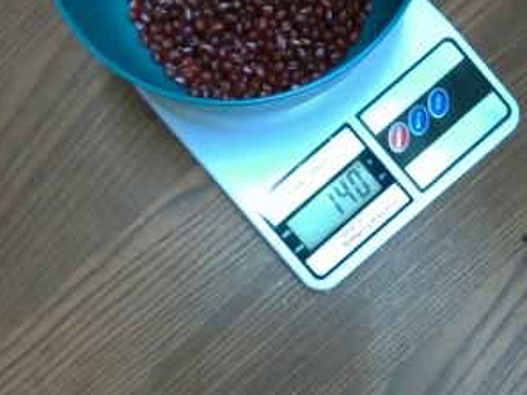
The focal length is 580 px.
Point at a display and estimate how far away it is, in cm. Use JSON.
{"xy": [350, 192], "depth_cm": 31.5}
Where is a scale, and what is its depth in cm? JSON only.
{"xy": [330, 160], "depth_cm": 31.2}
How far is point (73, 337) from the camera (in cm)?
33.2
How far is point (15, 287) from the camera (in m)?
0.336
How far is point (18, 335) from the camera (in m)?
0.333
